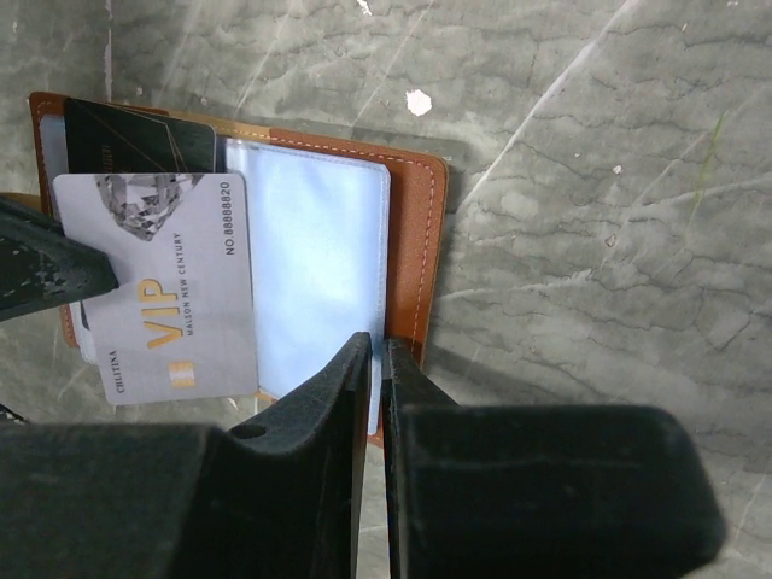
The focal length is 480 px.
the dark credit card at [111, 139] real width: 1.9 centimeters
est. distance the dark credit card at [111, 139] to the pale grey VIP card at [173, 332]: 6.7 centimeters
